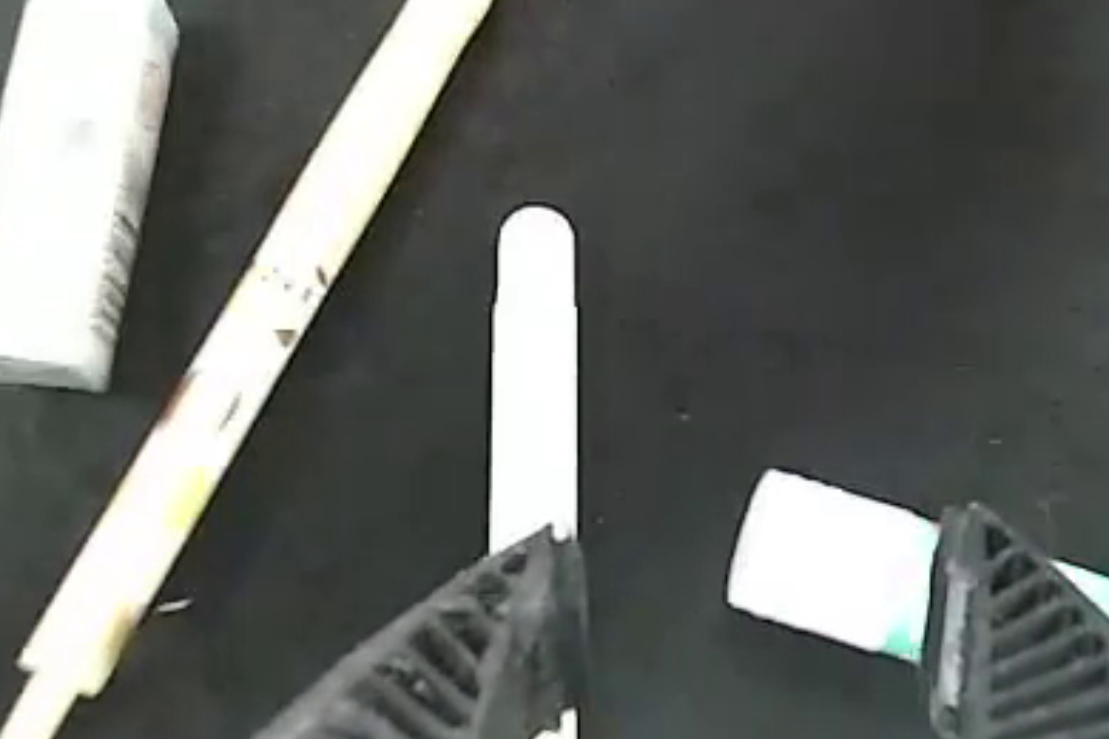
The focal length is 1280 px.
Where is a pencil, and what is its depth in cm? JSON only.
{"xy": [280, 336], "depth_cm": 18.6}
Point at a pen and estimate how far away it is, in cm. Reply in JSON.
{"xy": [536, 376], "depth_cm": 19.2}
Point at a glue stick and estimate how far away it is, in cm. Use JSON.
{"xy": [834, 561], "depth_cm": 18.1}
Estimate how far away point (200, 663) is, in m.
0.18
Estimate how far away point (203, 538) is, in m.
0.19
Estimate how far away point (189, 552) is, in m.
0.18
